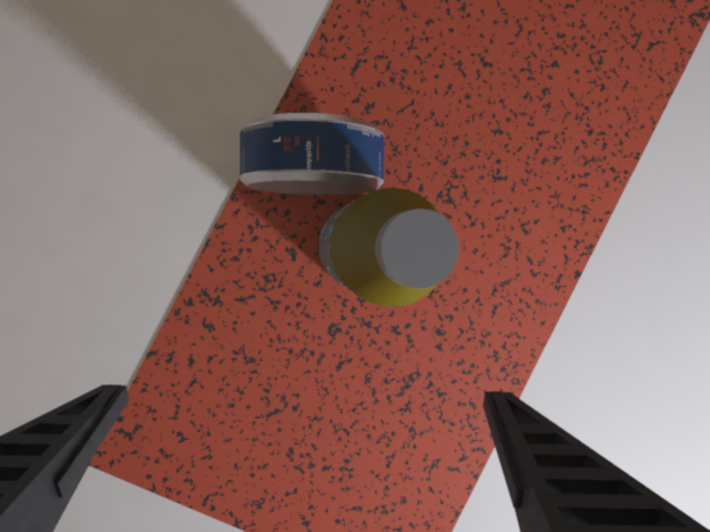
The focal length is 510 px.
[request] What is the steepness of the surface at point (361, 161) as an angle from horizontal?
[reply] 35°.
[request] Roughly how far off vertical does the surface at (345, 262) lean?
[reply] 25°.
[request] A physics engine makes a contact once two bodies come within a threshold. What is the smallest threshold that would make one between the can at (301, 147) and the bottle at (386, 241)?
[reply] 6 mm.
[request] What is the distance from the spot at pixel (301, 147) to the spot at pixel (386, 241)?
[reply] 97 mm.
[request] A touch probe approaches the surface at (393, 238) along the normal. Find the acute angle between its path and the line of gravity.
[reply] 0°.
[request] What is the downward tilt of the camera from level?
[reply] 82°.
